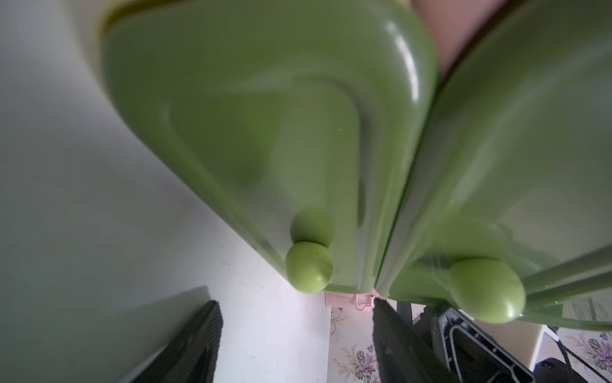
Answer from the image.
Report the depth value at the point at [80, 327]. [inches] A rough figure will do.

2 in

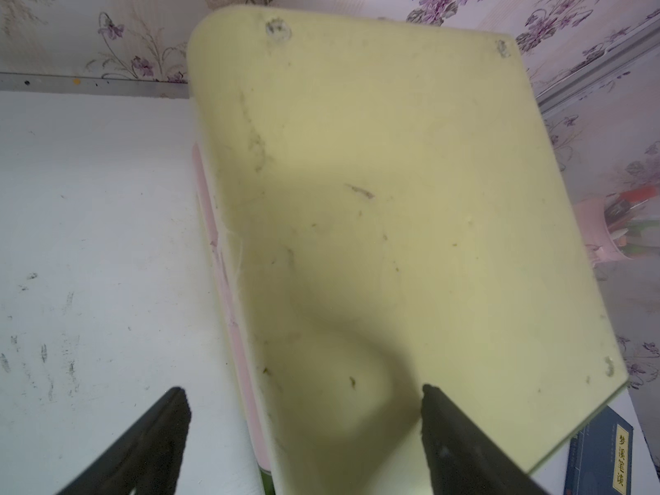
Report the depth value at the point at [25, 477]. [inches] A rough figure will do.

8 in

